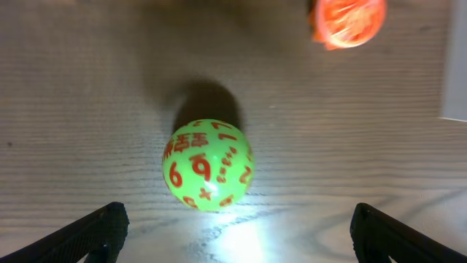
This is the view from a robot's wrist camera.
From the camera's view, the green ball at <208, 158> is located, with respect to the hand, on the left.
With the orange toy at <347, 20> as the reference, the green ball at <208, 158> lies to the left in the picture.
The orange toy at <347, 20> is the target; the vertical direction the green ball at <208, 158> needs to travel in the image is up.
